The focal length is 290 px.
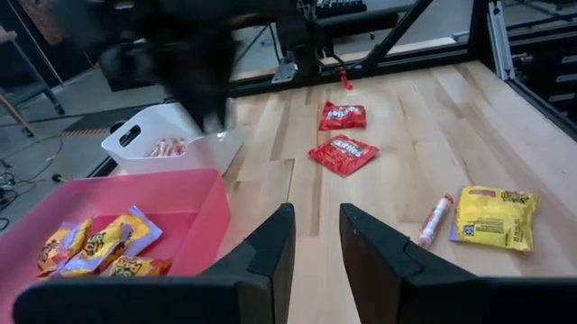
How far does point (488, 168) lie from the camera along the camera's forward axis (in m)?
0.355

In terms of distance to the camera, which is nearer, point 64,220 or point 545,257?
point 545,257

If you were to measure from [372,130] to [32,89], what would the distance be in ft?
15.266

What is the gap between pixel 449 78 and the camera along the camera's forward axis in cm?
56.1

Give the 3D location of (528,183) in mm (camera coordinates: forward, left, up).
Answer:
(324, -267, -21)

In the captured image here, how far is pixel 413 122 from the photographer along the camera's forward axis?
469 millimetres

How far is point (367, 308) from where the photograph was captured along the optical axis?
0.078m

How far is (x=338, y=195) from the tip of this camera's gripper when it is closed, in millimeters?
269

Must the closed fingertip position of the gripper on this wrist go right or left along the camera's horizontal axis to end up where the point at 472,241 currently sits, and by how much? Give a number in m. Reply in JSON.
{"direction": "right", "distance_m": 0.164}

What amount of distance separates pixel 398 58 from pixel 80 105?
4.599 m

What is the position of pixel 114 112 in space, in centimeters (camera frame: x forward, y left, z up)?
(352.7, 215.5, 64.3)

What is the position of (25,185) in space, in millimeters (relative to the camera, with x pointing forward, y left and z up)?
(2499, 2296, -183)

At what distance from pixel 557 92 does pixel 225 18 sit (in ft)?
2.385

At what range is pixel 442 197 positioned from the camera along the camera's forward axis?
335 millimetres

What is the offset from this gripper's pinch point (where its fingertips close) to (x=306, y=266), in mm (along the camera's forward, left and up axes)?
(191, -5, -86)

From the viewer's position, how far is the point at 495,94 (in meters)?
0.486

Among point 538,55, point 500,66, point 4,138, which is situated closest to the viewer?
point 500,66

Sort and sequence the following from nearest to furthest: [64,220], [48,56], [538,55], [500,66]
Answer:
[64,220] < [500,66] < [538,55] < [48,56]

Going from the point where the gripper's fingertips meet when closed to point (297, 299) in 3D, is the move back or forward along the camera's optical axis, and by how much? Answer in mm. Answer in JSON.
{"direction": "forward", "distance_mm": 166}

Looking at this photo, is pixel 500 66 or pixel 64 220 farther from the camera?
pixel 500 66

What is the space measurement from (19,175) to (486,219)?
3.617m

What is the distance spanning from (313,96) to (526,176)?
401mm

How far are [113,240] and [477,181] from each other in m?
0.446

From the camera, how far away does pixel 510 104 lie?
1.479 ft

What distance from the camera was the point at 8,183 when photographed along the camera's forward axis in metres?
2.568

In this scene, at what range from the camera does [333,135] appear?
19.24 inches

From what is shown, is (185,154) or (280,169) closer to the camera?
(185,154)
